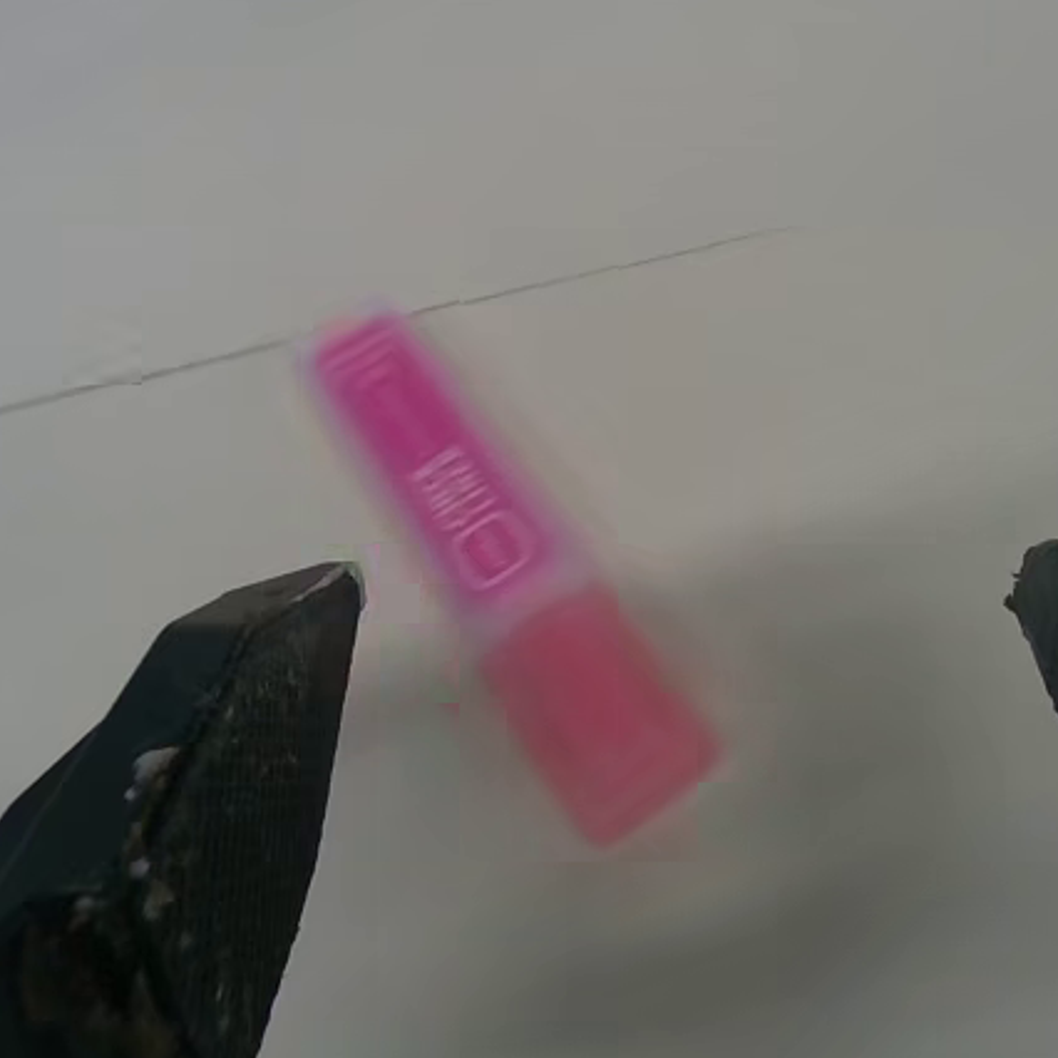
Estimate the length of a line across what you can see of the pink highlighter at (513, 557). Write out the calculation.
Actual size ≈ 2.3 cm
Opposite edges: (450, 602), (562, 524)
Size in pixels = √((562 − 450)² + (602 − 524)²) = 136 px
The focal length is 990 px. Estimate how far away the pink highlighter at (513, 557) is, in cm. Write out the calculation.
Distance = focal length × actual size / size in pixels = 990 × 2.3 / 136 = 16.7 cm
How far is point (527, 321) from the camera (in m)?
0.189
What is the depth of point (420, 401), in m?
0.182
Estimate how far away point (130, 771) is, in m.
0.062
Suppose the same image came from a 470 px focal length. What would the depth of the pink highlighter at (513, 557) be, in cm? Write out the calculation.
Distance = focal length × actual size / size in pixels = 470 × 2.3 / 136 = 7.9 cm
